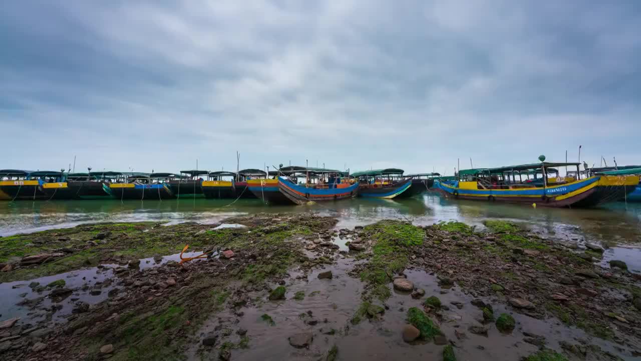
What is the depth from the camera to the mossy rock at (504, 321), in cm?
310.2
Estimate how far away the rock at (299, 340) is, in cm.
290.0
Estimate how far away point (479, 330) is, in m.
3.04
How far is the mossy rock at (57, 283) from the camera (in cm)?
448.0
